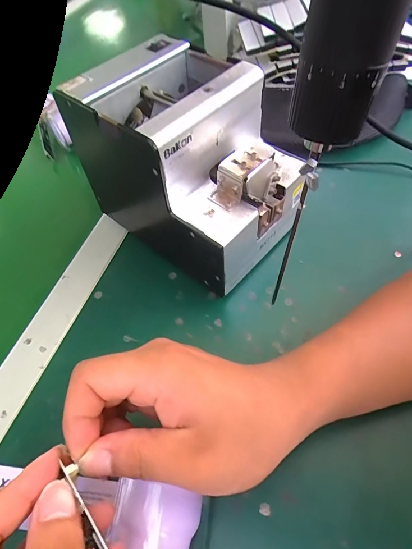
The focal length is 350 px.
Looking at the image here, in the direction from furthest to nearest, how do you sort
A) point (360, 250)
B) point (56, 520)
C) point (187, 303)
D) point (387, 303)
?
point (360, 250) > point (187, 303) > point (387, 303) > point (56, 520)

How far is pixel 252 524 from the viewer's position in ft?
0.75

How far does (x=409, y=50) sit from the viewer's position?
1.641 feet

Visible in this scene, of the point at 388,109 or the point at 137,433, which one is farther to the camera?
the point at 388,109

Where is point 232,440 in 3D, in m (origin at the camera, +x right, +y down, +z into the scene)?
(0.013, 0.083, 0.174)

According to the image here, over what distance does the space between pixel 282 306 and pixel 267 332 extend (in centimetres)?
3.1

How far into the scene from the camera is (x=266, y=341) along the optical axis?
0.30 metres

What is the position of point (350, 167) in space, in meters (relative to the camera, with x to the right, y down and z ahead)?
(0.174, -0.129, 0.419)

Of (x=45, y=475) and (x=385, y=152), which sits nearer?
(x=45, y=475)

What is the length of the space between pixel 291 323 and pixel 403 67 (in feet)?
1.53

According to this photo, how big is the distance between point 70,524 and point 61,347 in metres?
0.18

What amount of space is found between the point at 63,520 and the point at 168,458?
51mm

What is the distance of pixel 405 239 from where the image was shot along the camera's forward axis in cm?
35.2

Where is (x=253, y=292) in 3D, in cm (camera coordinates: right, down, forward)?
(4.5, 1.7, 32.9)

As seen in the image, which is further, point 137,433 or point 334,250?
point 334,250

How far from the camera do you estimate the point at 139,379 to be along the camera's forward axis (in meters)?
0.17

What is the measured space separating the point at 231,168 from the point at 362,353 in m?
0.16

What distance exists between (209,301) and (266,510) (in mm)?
165

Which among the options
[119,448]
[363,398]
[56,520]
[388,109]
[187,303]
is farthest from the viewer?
[388,109]

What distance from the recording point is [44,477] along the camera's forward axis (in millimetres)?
166

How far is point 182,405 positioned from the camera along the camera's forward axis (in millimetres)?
175

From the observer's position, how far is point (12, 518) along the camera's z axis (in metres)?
0.15

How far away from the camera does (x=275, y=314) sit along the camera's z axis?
0.31 m
